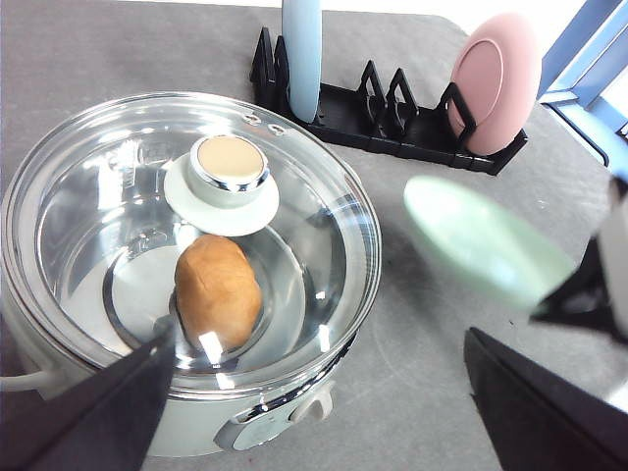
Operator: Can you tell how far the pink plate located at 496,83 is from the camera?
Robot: About 0.618 meters.
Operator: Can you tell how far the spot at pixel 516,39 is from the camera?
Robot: About 0.582 meters.
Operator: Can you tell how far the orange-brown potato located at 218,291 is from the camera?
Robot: About 0.318 meters.
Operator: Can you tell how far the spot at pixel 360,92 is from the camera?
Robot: About 0.709 meters.
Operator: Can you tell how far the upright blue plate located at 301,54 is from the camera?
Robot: About 0.496 meters.
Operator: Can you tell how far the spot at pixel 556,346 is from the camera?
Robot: About 0.552 meters.
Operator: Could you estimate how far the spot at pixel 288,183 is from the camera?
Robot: About 0.391 meters.
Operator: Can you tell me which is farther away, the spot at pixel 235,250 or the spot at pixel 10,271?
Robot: The spot at pixel 235,250.
